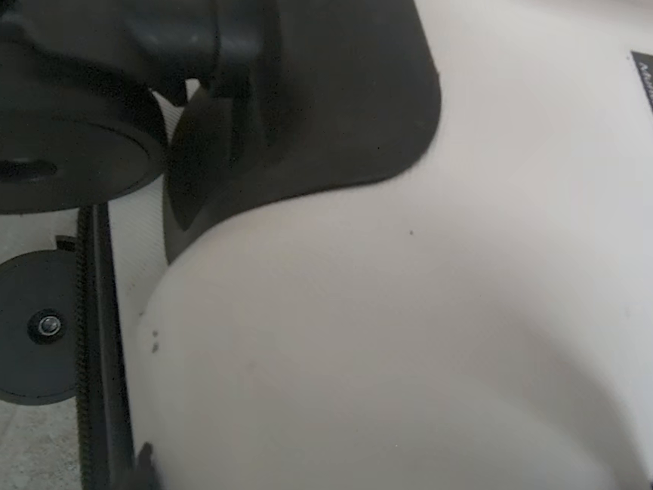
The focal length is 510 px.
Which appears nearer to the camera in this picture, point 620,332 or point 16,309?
point 620,332

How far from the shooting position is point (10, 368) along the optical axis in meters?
0.252

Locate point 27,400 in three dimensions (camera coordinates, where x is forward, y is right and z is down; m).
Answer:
(0.251, -0.128, 0.062)

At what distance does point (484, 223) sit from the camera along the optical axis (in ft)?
0.333

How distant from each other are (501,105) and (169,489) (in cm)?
10.1

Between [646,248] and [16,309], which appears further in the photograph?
[16,309]

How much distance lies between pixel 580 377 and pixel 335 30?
3.32 inches

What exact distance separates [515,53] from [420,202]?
5.5 centimetres

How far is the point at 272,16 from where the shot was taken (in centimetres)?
10.6

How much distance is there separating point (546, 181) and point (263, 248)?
6.5cm

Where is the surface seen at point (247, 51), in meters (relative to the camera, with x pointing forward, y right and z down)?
(0.107, -0.016, -0.038)

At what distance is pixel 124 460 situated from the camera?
0.141 meters

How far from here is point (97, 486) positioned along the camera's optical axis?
0.150m

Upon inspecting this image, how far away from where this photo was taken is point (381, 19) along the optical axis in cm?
10.9

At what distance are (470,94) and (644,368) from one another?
0.069 meters

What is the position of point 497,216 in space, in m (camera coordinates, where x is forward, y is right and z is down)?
(0.103, 0.036, -0.005)

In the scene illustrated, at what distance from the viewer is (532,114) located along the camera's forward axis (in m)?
0.118

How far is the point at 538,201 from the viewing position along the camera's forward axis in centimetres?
10.9

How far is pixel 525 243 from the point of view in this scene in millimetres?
103

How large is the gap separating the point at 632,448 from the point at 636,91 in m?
0.093
